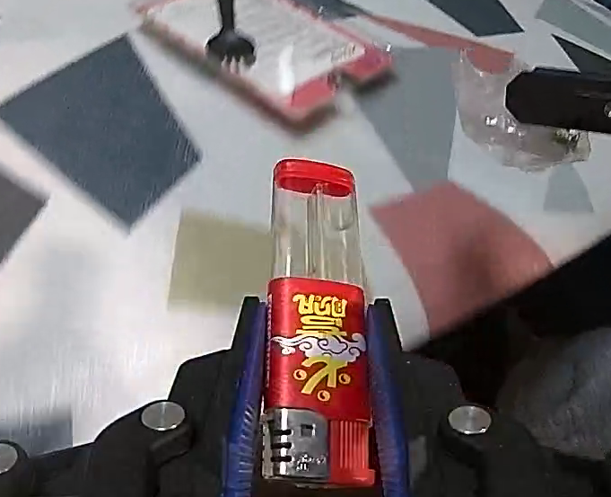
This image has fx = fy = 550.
[request] please estimate depth for the red lighter located at x=319, y=320
Answer in a sentence.
[reply] The camera is separated from the red lighter located at x=319, y=320 by 0.117 metres.
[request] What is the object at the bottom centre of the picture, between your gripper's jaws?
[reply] It is a red lighter with a clear section and yellow markings.
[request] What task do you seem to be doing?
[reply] I seem to be picking up or moving a lighter with my gripper.
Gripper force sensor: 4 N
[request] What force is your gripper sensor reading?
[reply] My gripper force sensor reads 4 N.
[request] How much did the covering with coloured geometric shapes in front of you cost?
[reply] I can't tell from the photo what it cost.
